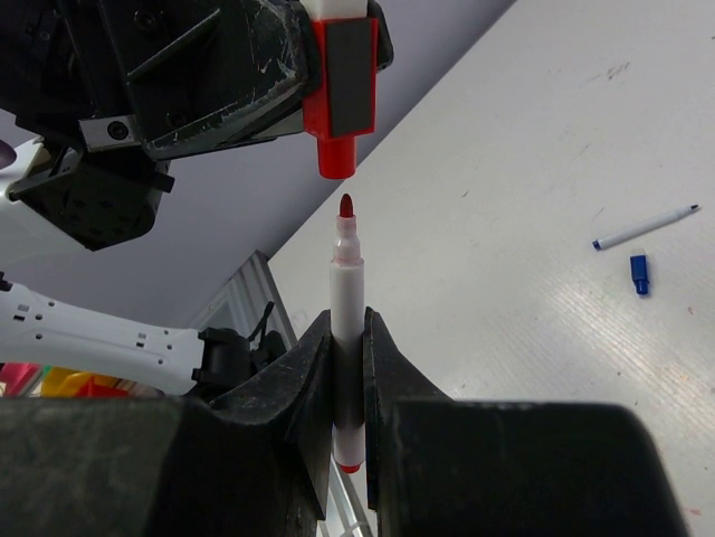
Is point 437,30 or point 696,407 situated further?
point 437,30

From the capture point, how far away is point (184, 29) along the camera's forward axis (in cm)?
12.6

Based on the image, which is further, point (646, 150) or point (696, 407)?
point (646, 150)

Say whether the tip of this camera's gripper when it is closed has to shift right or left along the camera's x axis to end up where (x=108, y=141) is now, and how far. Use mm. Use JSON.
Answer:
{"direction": "left", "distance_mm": 80}

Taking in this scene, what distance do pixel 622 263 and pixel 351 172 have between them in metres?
0.385

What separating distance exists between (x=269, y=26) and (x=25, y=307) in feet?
1.444

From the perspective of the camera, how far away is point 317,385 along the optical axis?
0.084 metres

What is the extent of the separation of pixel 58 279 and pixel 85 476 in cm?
80.2

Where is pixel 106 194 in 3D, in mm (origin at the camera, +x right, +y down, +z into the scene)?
(-147, -41, 246)

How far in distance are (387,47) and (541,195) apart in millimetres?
440

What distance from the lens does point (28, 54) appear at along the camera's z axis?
0.613ft

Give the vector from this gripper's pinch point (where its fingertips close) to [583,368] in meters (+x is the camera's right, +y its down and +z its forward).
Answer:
(0.198, 0.072, 0.237)

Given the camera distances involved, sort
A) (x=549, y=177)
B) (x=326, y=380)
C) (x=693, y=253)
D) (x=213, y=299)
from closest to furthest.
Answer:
(x=326, y=380) < (x=693, y=253) < (x=549, y=177) < (x=213, y=299)

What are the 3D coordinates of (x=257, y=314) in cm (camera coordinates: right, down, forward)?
(-17.9, 8.0, 72.1)

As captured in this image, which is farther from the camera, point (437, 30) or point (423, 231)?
point (437, 30)

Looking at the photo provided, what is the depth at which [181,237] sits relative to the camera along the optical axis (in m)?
0.731

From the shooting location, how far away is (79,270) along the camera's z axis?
2.266ft

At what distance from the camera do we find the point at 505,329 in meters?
0.449

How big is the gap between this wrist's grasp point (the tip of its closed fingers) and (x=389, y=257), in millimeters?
450

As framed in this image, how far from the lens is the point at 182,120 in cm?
14.1

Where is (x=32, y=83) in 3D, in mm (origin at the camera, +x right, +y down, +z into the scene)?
(-150, -82, 195)

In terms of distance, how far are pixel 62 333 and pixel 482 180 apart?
0.489 meters

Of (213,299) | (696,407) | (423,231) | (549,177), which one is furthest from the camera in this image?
(213,299)

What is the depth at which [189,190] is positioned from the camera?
69.0 cm

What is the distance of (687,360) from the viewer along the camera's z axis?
34.1 cm

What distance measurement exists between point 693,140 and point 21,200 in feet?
1.761

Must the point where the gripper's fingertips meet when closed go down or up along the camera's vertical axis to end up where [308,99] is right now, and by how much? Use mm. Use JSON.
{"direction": "up", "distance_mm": 55}
